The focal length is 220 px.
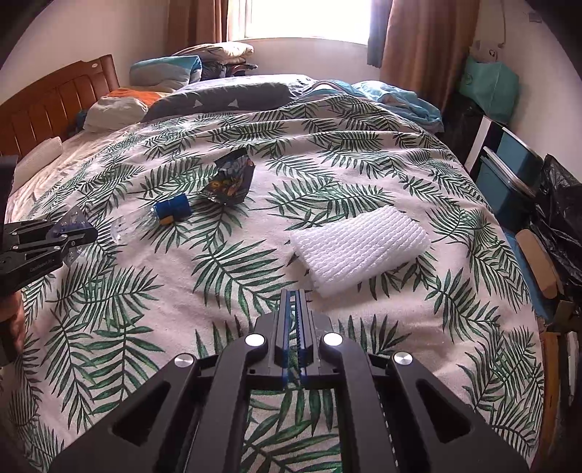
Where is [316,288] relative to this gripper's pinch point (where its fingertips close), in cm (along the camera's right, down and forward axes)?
(2.1, -0.1, 4.1)

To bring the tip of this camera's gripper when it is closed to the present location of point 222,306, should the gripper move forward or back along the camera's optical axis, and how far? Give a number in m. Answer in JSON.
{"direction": "forward", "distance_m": 0.031}

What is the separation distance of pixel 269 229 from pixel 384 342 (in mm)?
147

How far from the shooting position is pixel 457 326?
14.1 cm

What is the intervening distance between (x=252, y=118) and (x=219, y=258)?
419 millimetres

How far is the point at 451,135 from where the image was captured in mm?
1079

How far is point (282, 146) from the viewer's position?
1.141ft

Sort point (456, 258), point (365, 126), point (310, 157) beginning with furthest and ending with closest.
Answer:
point (365, 126) > point (310, 157) > point (456, 258)

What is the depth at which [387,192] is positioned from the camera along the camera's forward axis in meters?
0.276

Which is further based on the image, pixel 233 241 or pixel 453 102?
pixel 453 102

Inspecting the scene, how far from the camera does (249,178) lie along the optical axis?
0.786 feet

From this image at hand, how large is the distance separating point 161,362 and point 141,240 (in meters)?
0.141

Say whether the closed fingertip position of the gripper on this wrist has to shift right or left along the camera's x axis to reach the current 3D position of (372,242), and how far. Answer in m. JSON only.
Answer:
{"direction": "right", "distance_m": 0.073}

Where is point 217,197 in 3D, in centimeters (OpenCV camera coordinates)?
(-8.3, -5.3, 25.4)

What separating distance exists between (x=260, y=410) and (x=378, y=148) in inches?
17.67

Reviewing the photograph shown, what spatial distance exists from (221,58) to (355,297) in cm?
150.9

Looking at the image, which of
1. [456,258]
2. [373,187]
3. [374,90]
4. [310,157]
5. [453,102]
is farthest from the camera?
[453,102]

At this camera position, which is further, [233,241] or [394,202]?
[394,202]

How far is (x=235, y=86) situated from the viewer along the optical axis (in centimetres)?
60.6

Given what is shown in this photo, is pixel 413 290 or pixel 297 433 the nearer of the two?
pixel 297 433

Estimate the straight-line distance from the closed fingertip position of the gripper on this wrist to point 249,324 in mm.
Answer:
41

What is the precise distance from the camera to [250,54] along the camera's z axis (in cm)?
122.1

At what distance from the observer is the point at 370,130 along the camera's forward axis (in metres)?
0.441

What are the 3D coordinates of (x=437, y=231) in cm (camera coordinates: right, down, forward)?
(18.0, -1.2, 22.7)

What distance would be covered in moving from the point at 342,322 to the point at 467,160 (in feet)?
4.973

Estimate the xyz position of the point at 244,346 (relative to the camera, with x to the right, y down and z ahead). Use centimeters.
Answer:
(-1.4, 3.4, 6.6)

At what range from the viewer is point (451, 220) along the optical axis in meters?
0.244
